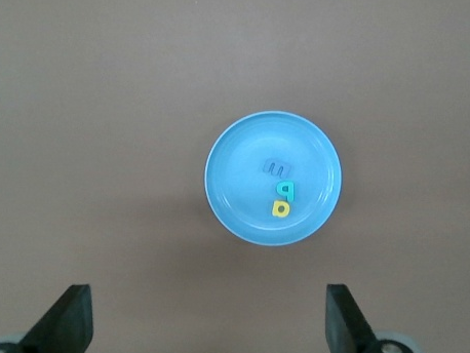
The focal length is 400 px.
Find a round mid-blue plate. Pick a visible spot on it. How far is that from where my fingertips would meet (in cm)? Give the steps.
Where the fingertips would meet: pixel (210, 293), depth ≈ 16.4 cm
Round mid-blue plate: pixel (274, 166), depth ≈ 59.1 cm
Forward = object depth − fingertip depth = 59.1 − 16.4 = 42.7 cm
Right of the fingertips ≈ 6.9 cm
Down from the fingertips ≈ -2.7 cm
Distance = √(forward² + right² + down²) = √(42.7² + 6.9² + (-2.7)²) = 43.3 cm
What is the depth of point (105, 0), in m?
0.578
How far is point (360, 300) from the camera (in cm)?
61.4
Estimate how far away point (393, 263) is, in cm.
60.9
